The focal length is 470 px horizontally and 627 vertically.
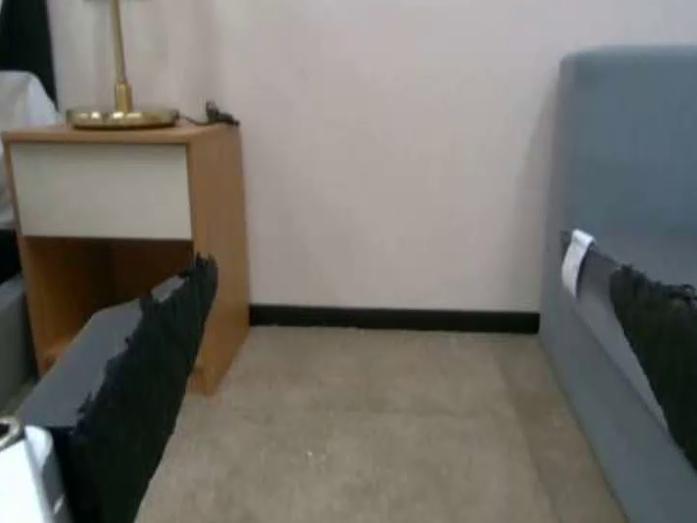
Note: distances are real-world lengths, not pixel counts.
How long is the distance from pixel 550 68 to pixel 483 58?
16.9 cm

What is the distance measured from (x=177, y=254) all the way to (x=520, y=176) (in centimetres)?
93.4

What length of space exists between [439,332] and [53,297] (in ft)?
3.127

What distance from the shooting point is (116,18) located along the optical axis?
1046 millimetres

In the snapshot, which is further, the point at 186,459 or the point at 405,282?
the point at 405,282

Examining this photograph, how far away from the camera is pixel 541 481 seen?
31.76 inches

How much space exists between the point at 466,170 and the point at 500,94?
164 mm

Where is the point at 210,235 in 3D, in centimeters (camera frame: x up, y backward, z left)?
(4.4, -105.0, 30.6)

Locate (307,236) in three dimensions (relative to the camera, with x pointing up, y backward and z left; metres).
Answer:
(0.052, -1.294, 0.112)

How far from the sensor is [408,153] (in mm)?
1227

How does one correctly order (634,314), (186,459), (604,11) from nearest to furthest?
(634,314) < (186,459) < (604,11)

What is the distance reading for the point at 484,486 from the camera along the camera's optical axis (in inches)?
31.37

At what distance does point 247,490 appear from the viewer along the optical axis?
0.806 m

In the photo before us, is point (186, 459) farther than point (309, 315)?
No

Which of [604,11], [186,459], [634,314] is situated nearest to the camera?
[634,314]

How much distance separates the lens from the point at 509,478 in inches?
32.01

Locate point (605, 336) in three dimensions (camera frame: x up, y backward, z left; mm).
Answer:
(-97, -769, -439)

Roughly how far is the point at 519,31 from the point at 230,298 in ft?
2.871

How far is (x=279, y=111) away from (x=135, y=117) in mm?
367

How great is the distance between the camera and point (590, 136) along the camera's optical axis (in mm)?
1025

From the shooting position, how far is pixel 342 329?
4.335 ft

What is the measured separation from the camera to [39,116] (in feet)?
3.881
